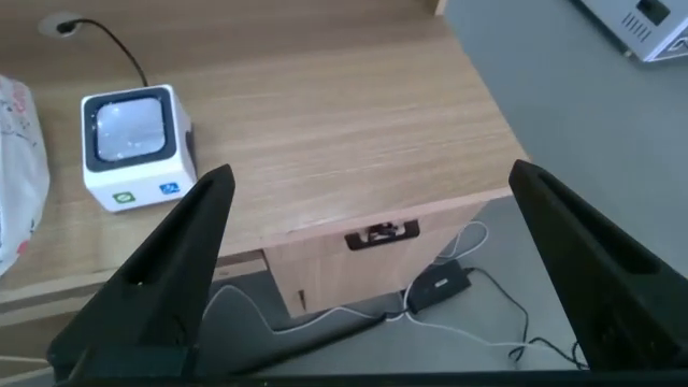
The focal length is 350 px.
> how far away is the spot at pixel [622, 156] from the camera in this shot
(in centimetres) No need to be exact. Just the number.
146
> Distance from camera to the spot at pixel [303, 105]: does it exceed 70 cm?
no
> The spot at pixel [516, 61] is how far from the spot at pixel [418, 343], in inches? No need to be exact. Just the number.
54
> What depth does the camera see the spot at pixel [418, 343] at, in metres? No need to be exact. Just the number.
1.05
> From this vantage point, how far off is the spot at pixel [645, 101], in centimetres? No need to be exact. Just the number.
162
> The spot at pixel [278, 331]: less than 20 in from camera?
no
